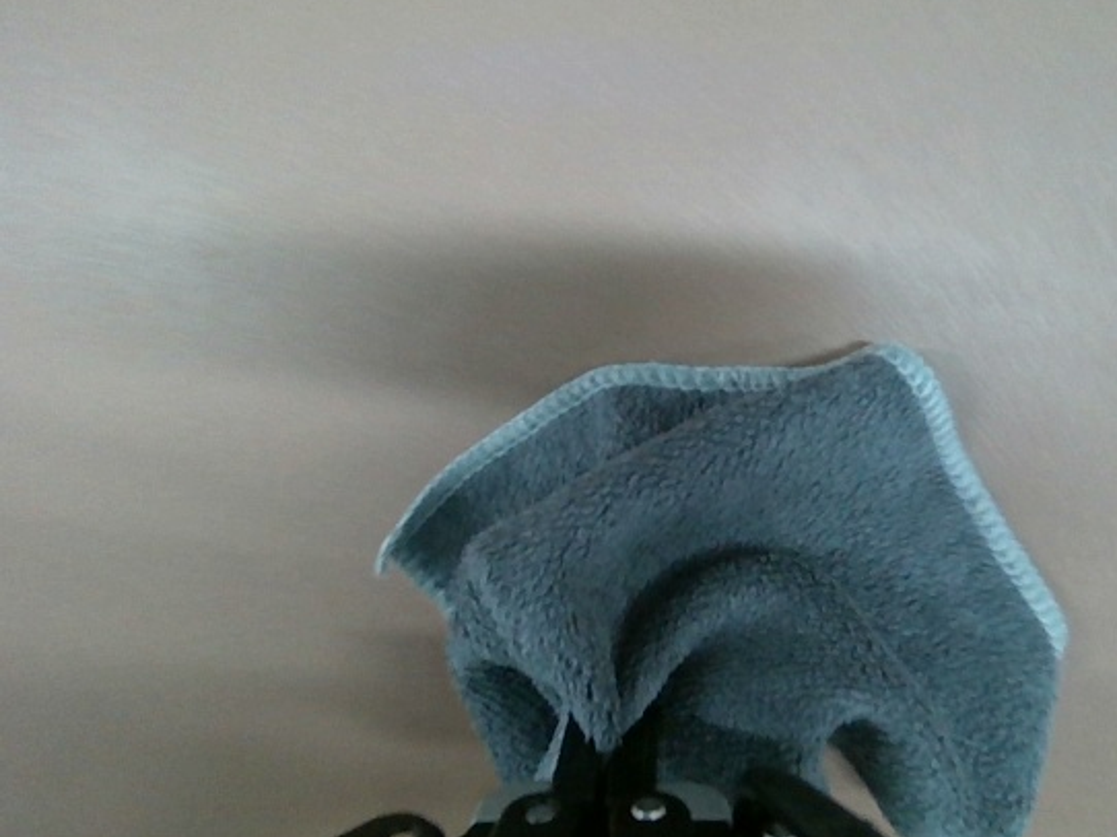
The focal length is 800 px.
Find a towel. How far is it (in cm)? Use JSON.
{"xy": [771, 559], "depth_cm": 15.9}
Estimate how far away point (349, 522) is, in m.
0.188
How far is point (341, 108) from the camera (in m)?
0.171
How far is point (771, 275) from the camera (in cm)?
16.9
